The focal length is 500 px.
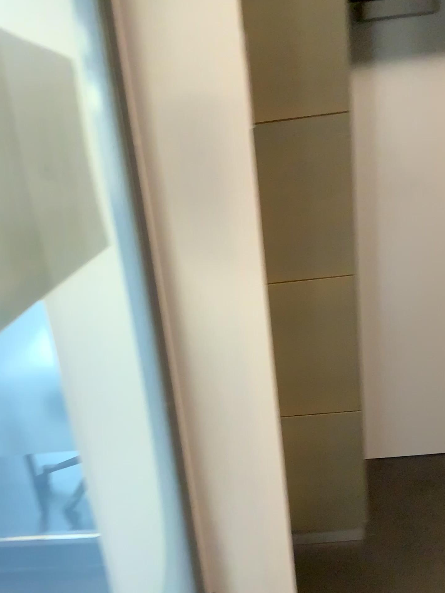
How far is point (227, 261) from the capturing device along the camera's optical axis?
1209mm

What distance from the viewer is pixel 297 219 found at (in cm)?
160

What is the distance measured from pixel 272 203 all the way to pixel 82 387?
0.93 metres

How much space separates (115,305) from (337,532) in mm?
1545

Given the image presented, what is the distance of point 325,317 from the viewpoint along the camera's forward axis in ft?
5.55

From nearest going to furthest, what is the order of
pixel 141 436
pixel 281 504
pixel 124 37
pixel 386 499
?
pixel 141 436
pixel 124 37
pixel 281 504
pixel 386 499

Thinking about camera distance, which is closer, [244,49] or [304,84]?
[244,49]

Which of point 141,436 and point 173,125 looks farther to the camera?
point 173,125

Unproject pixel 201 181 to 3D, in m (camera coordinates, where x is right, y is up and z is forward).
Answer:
(-0.05, 0.27, 1.15)

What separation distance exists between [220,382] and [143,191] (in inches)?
20.8

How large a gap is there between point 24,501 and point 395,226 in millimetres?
1953

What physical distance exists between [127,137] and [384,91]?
125 cm

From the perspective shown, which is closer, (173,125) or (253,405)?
(173,125)

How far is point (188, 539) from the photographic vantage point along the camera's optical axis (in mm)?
1492

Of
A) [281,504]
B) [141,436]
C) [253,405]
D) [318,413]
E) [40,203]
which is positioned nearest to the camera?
[40,203]

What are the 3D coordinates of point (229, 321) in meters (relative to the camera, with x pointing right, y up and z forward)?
(0.02, -0.06, 1.26)

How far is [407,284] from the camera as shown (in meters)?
2.15

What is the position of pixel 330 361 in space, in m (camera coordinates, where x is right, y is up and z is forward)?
(0.38, -0.23, 1.74)

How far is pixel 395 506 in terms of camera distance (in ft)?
6.91

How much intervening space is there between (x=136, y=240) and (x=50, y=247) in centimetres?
44

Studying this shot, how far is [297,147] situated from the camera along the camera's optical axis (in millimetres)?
1544

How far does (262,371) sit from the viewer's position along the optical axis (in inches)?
52.3

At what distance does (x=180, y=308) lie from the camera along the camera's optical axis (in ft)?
4.08
